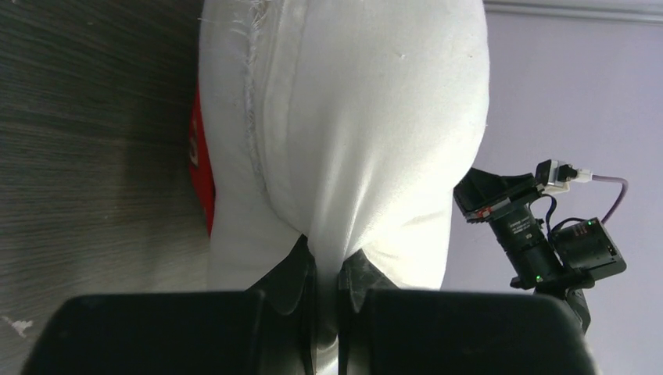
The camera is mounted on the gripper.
Let me know how far beyond the spot at pixel (320, 72) the spot at pixel (56, 78) sits along the viewing direction. No need to be exact.
Answer:
0.05 metres.
Pick the nearer of the spot at pixel (77, 83) and the spot at pixel (134, 197).
Answer:
The spot at pixel (77, 83) sits closer.
What's the depth of the spot at pixel (344, 163) in this frame? No need to be exact.
Answer:
0.13 metres from the camera.
Let me know the depth of the spot at pixel (642, 321). No need to be exact.
Answer:
The spot at pixel (642, 321) sits about 0.77 metres away.
Could you estimate how far the spot at pixel (644, 88) is from the camera? No need to be exact.
Answer:
The spot at pixel (644, 88) sits about 0.75 metres away.
